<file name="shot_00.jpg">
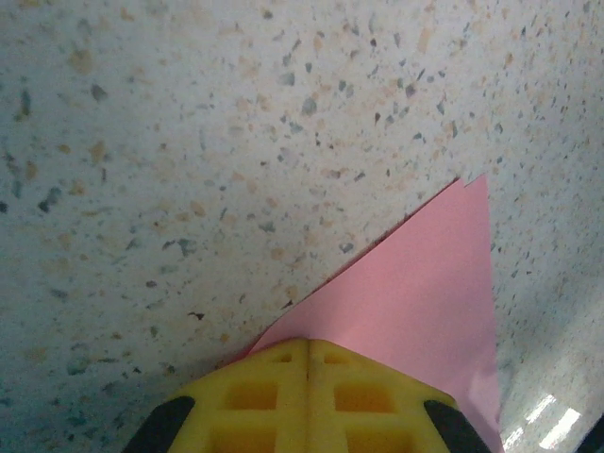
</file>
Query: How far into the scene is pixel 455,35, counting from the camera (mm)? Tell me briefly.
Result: Depth: 91 mm.
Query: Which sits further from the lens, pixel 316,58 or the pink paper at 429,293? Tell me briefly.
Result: The pink paper at 429,293 is the more distant one.
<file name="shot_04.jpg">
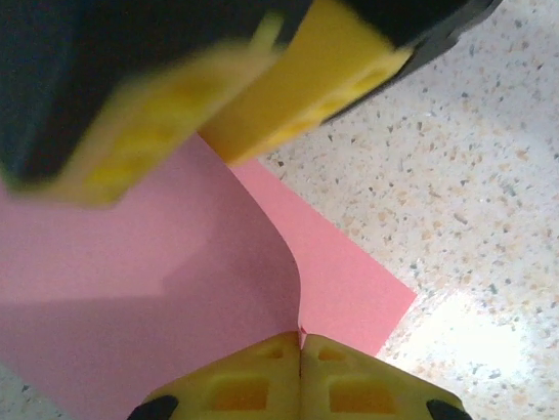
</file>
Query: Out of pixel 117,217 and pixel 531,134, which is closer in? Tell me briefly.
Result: The closer one is pixel 117,217.
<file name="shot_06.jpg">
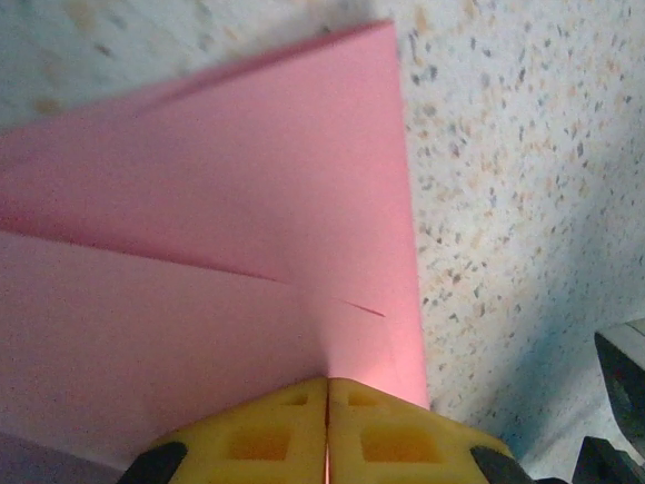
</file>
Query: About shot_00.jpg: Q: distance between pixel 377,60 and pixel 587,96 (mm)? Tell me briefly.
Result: Best guess: 108 mm.
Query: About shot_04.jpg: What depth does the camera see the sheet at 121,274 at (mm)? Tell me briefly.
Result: The sheet at 121,274 sits about 132 mm away.
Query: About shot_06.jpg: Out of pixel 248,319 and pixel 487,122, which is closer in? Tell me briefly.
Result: Pixel 248,319 sits closer.
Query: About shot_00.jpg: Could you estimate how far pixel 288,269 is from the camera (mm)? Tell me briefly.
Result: Somewhere near 83 mm.
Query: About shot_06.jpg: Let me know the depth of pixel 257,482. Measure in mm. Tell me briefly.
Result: Close to 59 mm.
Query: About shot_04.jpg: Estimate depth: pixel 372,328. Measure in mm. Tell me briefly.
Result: It's 142 mm away.
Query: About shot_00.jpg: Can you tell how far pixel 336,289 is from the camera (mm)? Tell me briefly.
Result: Somewhere near 93 mm.
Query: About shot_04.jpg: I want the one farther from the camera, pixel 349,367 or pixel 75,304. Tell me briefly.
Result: It's pixel 75,304.
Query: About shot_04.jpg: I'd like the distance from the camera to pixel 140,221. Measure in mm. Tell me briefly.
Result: Estimated at 135 mm.
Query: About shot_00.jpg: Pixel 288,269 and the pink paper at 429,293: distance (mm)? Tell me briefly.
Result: roughly 56 mm
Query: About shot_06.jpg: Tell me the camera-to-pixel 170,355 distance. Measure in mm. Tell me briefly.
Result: 65 mm, roughly.
